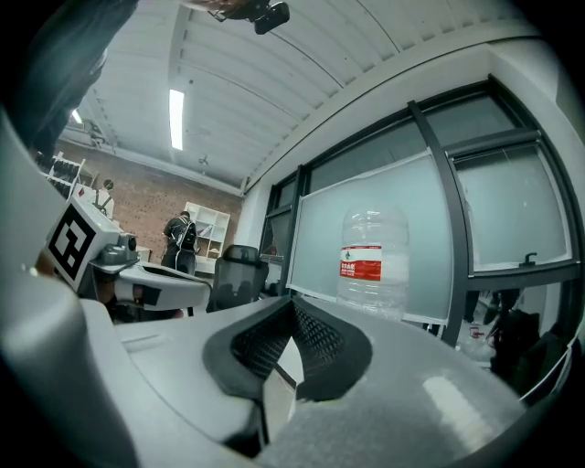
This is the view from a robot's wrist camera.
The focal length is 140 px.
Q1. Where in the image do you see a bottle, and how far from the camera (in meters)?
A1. column 374, row 260, 0.3 m

